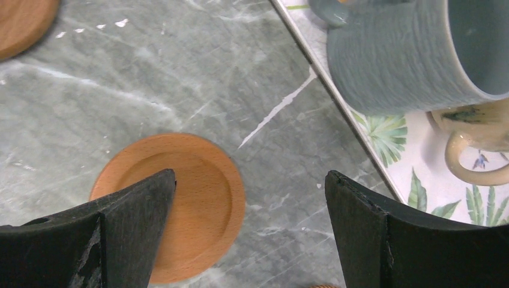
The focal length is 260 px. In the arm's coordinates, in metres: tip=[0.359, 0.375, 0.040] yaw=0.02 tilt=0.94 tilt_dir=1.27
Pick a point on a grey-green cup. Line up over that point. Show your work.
Grey-green cup: at (408, 54)
Going straight down, the gripper lands at: (235, 171)
Error right in the image ≈ 0.079 m
Error up in the image ≈ 0.067 m
Image right, in the arm's axes = (cos(yaw), sin(yaw)) = (cos(0.02), sin(0.02)) = (1.000, 0.020)
Image up, in the arm's axes = (-sin(yaw), cos(yaw)) = (-0.020, 1.000)
Move = error right × image right + error up × image up = 0.079 × (1.000, 0.020) + 0.067 × (-0.020, 1.000) = (0.078, 0.069) m
Goal = tip + move = (0.359, 0.375) + (0.078, 0.069) = (0.437, 0.444) m
Distance to move = √(0.078² + 0.069²) = 0.104 m
Already lined up (within 0.02 m)? 0.104 ≥ 0.02, so no
